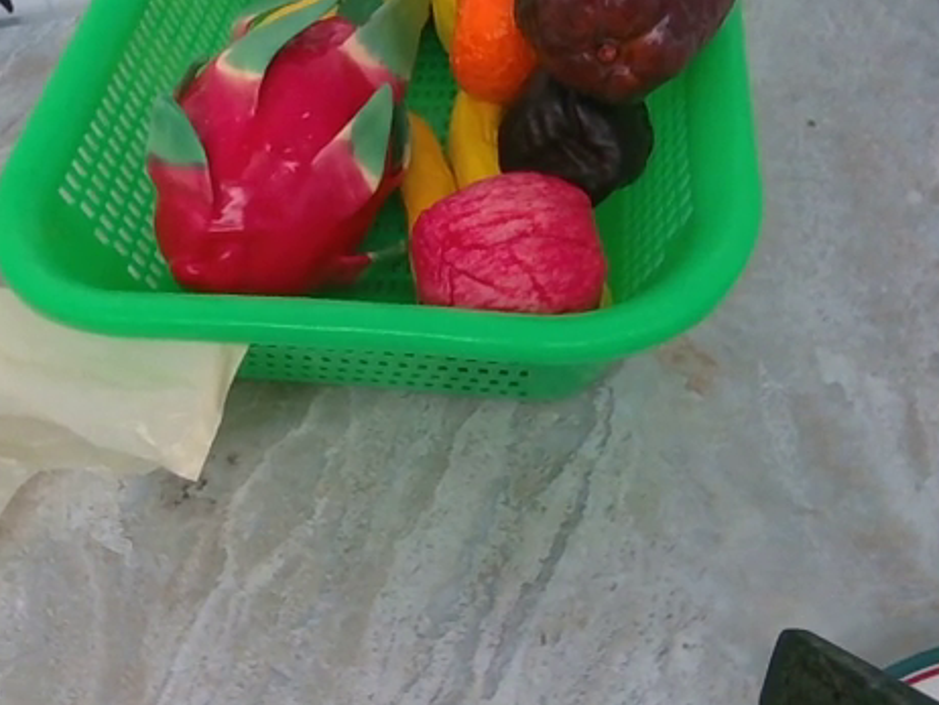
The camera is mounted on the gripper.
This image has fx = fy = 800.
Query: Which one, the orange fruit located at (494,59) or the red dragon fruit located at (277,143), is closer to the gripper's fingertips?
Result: The red dragon fruit
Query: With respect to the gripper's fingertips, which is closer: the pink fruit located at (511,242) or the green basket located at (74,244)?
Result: The pink fruit
